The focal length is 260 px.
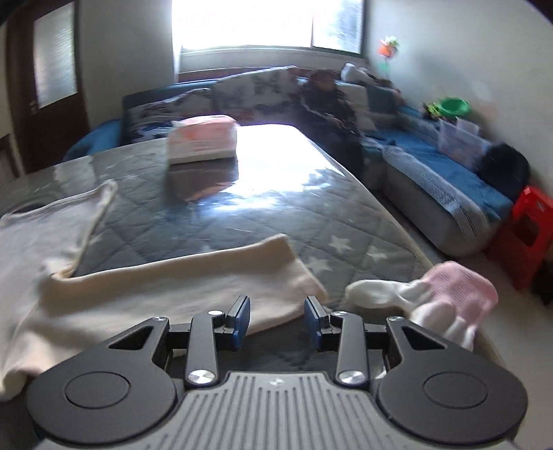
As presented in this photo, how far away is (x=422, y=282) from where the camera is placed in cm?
18.8

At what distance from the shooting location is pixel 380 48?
67.93 inches

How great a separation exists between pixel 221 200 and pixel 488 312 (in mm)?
306

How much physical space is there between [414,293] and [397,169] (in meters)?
1.435

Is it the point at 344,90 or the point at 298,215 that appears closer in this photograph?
the point at 298,215

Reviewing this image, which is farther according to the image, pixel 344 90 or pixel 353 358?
pixel 344 90

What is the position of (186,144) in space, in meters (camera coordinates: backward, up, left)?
(-0.382, 0.155, 0.147)

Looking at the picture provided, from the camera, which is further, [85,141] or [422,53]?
[422,53]

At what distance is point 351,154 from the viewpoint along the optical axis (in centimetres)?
146.4

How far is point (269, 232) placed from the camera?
25.8 cm

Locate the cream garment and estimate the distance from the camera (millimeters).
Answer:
(193, 287), 199 millimeters

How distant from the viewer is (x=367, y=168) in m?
1.516

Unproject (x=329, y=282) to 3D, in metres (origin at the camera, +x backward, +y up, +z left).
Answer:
(-0.208, -0.035, -0.044)

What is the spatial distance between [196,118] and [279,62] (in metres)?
2.339

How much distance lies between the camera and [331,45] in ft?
7.316

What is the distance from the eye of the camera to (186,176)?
359 millimetres

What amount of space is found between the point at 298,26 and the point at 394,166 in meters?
1.976

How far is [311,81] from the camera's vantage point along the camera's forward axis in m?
1.590
